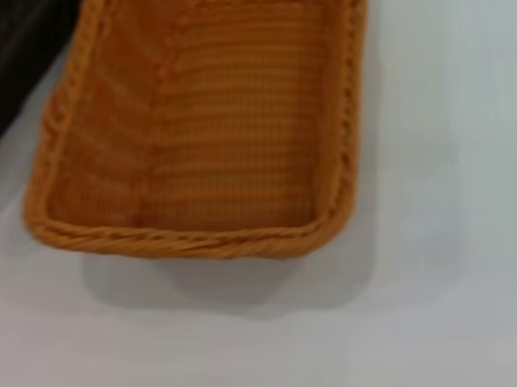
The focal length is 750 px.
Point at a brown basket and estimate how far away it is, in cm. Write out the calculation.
Position in the image: (198, 135)
Endpoints: (73, 50), (358, 94)
Span in the image = √((358 − 73)² + (94 − 50)²) = 288 px
Physical span ≈ 20.5 cm
Distance from the camera = focal length × physical span / span in the image = 750 × 20.5 / 288 = 53.4 cm
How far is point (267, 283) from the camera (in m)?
0.50
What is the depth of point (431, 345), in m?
0.47
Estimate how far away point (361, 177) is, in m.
0.54
